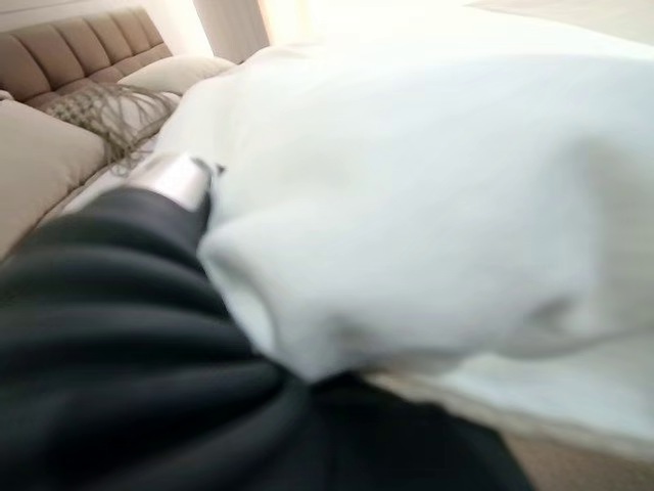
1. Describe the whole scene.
A blurry close view shows white bedding bunched up on a bed, with a black ribbed sleeve-like object in the lower left. Behind it are pale pillows, a patterned cushion with a fringe, and a brownish padded headboard. Bright light comes in at the top of the view.
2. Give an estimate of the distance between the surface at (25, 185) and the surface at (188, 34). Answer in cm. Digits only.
185.8
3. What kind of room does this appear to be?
A bedroom
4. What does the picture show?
It shows a black ribbed object with a silvery end up against rumpled white bedding on a bed with pillows and a padded headboard.
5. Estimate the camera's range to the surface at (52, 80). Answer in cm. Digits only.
101.4
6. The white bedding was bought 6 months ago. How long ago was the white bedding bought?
6 months ago
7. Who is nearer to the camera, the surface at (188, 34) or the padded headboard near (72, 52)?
padded headboard near (72, 52)
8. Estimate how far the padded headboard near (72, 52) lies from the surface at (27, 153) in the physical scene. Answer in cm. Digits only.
67.4
